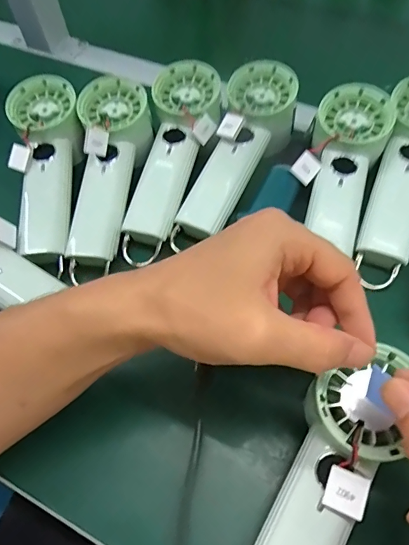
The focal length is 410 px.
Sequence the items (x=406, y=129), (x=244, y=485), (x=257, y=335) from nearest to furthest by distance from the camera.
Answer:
(x=257, y=335)
(x=244, y=485)
(x=406, y=129)

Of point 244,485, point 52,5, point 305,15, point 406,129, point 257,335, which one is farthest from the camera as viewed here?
point 305,15

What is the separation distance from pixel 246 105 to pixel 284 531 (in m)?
0.331

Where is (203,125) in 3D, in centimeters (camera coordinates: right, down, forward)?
(-0.1, -12.9, 36.3)

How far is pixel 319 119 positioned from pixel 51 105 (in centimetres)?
24.4

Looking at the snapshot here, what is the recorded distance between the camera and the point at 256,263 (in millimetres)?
192

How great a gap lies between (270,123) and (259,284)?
23.0cm

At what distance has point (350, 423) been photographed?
0.760 ft

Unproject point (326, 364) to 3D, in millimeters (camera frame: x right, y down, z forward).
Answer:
(55, 42, 189)

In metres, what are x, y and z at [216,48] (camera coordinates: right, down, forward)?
(0.027, -0.496, 0.916)

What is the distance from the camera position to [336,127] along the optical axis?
0.356 m

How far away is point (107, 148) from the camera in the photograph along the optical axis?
1.184 feet

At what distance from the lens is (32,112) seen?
14.90 inches

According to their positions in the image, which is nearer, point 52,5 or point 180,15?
point 52,5

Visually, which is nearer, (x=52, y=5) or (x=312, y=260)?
(x=312, y=260)

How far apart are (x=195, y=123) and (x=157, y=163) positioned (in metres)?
0.048

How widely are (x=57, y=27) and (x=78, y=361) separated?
1.524 ft

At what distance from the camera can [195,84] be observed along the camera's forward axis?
0.390 metres

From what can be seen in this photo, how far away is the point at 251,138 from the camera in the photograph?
1.200 ft

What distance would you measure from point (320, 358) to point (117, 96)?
308 mm

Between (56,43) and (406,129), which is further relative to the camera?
(56,43)

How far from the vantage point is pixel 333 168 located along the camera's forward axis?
351 millimetres

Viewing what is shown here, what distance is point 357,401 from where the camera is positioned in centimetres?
23.4
